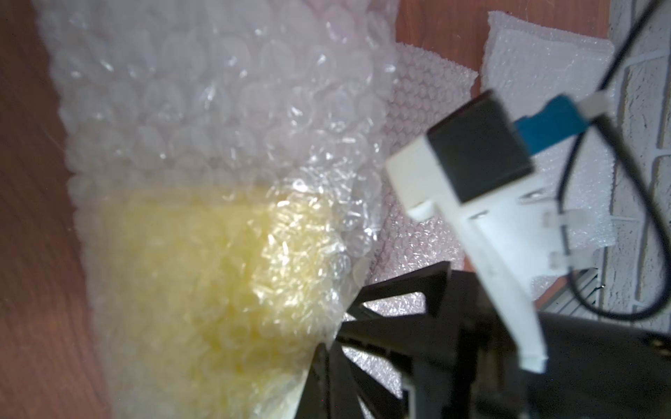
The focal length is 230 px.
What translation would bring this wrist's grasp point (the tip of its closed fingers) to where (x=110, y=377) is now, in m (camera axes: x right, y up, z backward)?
(-0.113, -0.028, -0.024)

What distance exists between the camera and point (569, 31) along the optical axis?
293 millimetres

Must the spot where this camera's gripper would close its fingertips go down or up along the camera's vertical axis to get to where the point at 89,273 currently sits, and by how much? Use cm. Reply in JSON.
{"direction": "up", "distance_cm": 2.4}

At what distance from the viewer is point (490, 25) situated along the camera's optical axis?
221 millimetres

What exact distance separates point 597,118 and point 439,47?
0.481ft

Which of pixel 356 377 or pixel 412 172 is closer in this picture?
pixel 412 172

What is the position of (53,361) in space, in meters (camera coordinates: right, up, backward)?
(-0.131, -0.065, -0.110)

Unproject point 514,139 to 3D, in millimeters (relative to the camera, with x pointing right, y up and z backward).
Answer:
(68, 26, -87)

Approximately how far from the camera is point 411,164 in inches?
4.03

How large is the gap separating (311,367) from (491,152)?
0.321 feet

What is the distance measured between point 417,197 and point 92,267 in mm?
153

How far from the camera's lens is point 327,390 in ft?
0.23

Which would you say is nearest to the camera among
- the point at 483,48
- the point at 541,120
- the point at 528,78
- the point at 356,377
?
the point at 541,120

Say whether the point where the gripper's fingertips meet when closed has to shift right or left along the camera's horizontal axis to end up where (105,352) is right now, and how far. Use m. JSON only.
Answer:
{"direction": "left", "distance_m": 0.113}

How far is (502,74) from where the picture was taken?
23.9 centimetres

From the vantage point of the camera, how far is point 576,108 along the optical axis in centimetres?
8.6

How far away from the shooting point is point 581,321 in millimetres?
97

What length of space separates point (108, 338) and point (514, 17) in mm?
401

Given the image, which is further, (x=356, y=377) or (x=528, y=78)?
(x=528, y=78)

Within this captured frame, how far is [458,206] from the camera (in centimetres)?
9.6

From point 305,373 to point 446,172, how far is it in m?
0.11

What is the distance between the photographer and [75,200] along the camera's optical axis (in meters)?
0.10

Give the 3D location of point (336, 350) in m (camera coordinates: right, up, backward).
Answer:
(0.002, -0.046, -0.084)

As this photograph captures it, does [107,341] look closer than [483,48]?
Yes

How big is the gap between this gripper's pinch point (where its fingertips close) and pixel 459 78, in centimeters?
23.0

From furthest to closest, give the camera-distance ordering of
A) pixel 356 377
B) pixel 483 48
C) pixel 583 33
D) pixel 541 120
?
pixel 583 33 → pixel 483 48 → pixel 356 377 → pixel 541 120

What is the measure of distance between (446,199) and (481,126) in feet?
0.10
